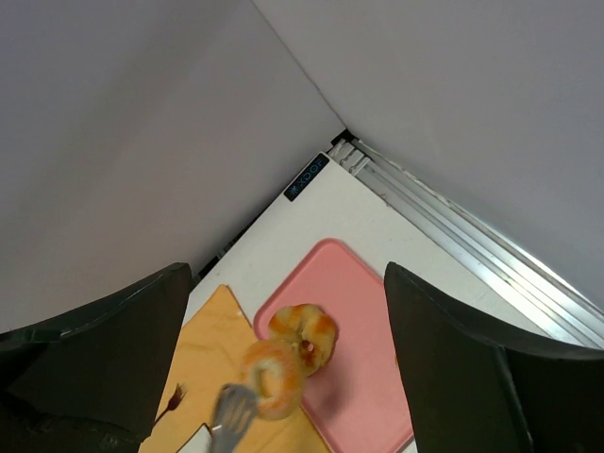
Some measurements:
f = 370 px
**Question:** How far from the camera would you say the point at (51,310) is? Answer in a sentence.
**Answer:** From the viewpoint of this photo, the point at (51,310) is 26 inches away.

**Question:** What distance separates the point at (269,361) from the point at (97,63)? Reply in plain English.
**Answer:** Straight-line distance, the point at (269,361) to the point at (97,63): 17 inches.

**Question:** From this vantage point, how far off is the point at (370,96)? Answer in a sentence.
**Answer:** The camera's distance to the point at (370,96) comes out to 19 inches.

